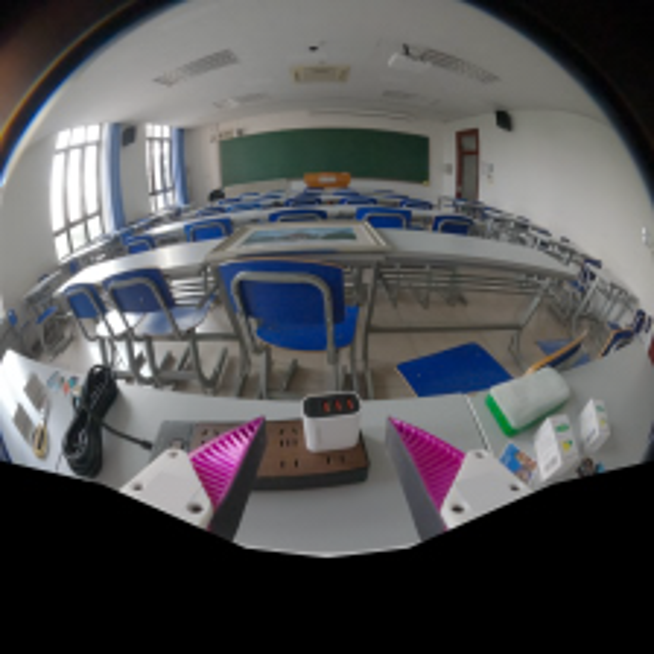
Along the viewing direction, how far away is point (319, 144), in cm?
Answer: 510.7 centimetres.
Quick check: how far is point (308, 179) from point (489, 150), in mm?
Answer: 4058 millimetres.
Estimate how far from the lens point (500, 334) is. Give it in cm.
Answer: 176.7 centimetres.
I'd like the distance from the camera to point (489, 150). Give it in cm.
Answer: 354.2 centimetres.
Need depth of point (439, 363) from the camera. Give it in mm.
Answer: 834 millimetres.
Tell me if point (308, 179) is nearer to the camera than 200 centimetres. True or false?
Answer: False.
